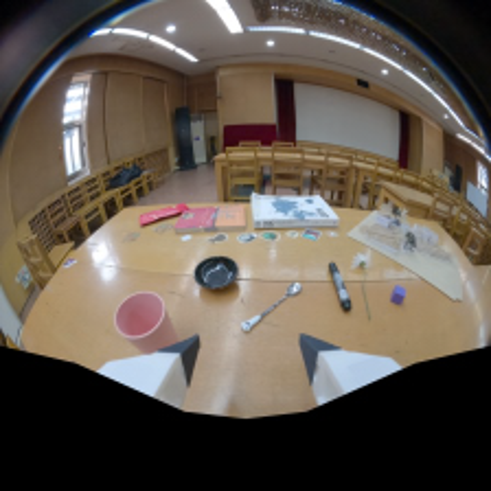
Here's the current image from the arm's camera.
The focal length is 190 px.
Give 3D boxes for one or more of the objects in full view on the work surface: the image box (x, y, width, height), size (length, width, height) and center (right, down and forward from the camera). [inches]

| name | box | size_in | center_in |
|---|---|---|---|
| black marker | [329, 263, 22, 48] | [5.0, 0.9, 0.8] | [7.7, 3.4, 14.3] |
| black bowl | [195, 256, 44, 33] | [3.4, 3.2, 1.2] | [-2.5, 2.5, 15.8] |

